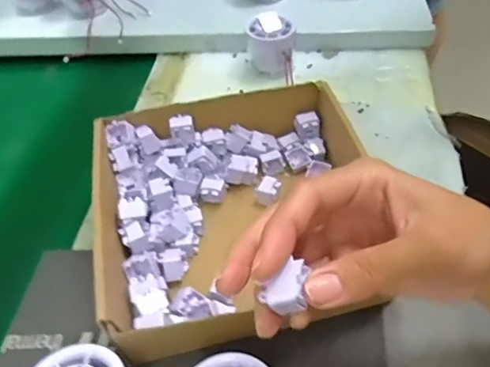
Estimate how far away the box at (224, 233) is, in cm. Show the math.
Edges: (228, 95), (228, 341)
Physical size ≈ 19.8 cm
Size in the image = 341 - 95 = 246 px
Focal length ≈ 480 px
Depth = focal length · physical size / size in the image = 480 · 19.8 / 246 = 38.6 cm
